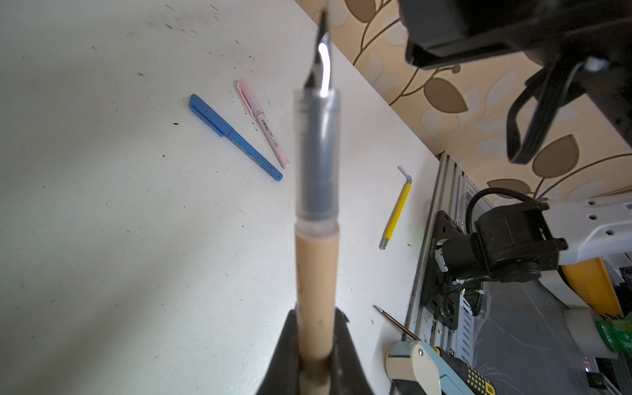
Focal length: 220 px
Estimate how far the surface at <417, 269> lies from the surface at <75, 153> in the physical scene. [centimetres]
about 43.4cm

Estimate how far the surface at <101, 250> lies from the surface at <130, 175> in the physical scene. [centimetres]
about 6.6cm

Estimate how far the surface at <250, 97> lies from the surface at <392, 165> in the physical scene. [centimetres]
about 28.2cm

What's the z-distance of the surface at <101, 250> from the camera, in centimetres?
about 17.5cm

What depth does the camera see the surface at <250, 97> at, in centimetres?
about 30.6cm

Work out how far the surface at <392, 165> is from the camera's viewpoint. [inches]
about 17.0in

